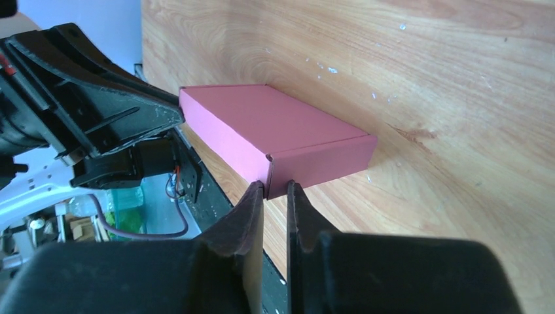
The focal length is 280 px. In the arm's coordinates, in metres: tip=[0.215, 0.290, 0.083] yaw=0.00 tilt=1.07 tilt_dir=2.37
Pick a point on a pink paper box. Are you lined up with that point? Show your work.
Pink paper box: at (280, 140)
Where the gripper would land, going straight down: (354, 166)
Offset right in the picture ≈ -0.001 m
Offset up in the picture ≈ 0.024 m
Picture right, in the arm's axes = (cos(yaw), sin(yaw)) = (cos(0.00), sin(0.00)) = (1.000, 0.000)
Picture up, in the arm's axes = (-sin(yaw), cos(yaw)) = (0.000, 1.000)
Move = offset right · picture right + offset up · picture up = -0.001 · (1.000, 0.000) + 0.024 · (0.000, 1.000) = (-0.001, 0.024) m
New position = tip + move = (0.215, 0.290) + (-0.001, 0.024) = (0.214, 0.314) m
Length of the move = √((-0.001)² + 0.024²) = 0.024 m
Lined up (within 0.02 m)? 0.024 ≥ 0.02, so no
